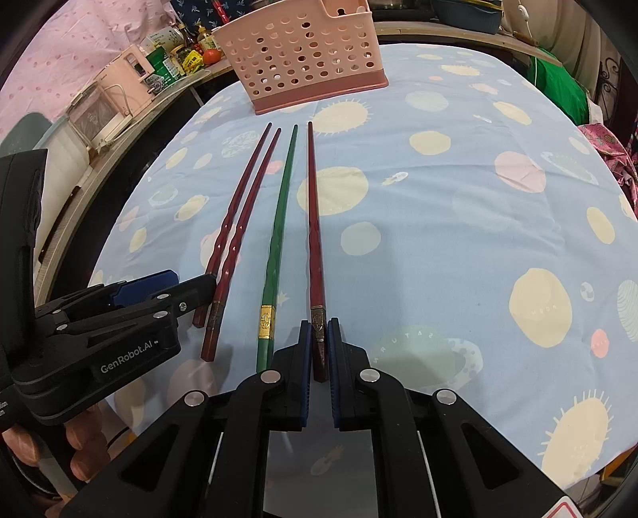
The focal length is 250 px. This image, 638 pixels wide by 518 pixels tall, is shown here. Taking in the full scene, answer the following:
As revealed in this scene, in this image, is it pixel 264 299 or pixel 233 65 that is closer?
pixel 264 299

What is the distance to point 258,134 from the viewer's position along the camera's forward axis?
0.834 ft

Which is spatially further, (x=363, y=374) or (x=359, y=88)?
(x=359, y=88)

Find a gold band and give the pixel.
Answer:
[266, 322]

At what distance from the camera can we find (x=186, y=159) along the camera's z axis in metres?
0.291

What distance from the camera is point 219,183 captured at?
0.738ft

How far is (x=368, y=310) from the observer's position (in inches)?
4.96

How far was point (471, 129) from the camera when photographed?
16.5 cm

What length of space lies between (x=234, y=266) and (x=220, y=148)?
0.195 meters

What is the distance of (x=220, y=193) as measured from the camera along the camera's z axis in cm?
21.6

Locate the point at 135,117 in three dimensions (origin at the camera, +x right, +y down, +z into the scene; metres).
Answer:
(-0.575, -0.466, 0.492)

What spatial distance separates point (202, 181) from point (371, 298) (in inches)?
8.79

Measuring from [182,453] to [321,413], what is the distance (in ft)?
0.256

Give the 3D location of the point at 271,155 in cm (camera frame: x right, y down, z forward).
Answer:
(-4.8, -10.9, 22.0)

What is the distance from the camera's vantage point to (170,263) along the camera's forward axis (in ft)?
0.631

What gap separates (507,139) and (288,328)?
237 millimetres

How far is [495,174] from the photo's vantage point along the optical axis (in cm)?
13.8

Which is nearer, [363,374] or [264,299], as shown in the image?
[363,374]
